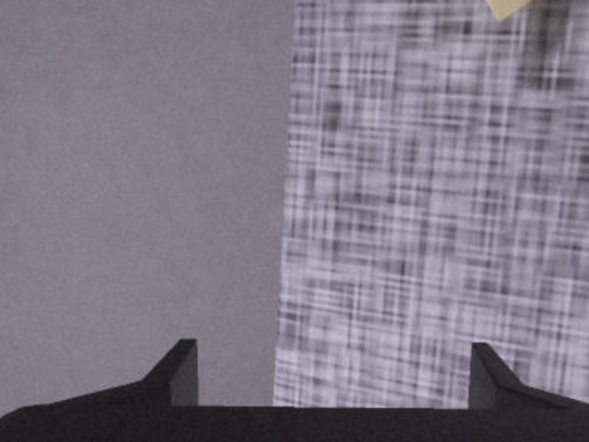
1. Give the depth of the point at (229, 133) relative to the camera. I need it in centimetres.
129.8 centimetres
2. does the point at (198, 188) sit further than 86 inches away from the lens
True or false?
false
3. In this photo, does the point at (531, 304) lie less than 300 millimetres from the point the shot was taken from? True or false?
true
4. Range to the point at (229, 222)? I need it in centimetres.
132.6 centimetres
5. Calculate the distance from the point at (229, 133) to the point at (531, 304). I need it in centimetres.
115.1 centimetres
